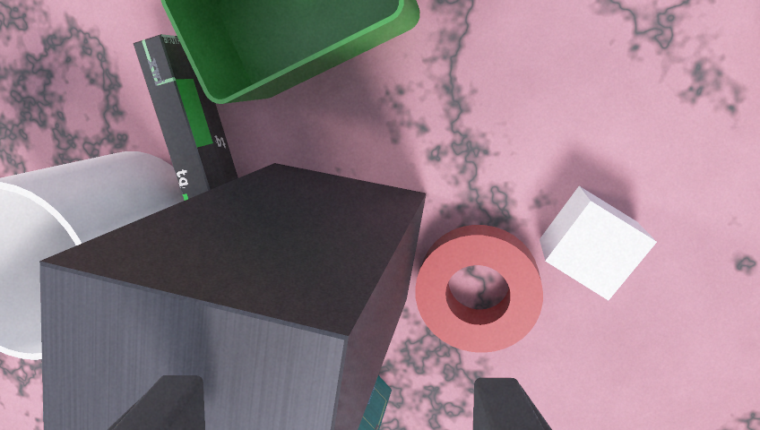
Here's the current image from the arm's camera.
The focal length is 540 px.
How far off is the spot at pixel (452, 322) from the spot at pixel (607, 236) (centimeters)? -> 8.7
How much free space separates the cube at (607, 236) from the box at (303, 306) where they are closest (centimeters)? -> 6.1
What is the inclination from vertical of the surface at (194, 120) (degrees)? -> 0
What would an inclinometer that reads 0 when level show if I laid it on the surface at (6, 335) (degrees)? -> 90
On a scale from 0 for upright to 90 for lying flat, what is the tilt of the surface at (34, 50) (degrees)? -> 90
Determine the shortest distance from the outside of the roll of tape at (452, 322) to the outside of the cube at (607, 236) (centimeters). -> 0.7
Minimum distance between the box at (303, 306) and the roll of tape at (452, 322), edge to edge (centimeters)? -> 0.4
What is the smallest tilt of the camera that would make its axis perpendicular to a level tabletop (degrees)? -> 18
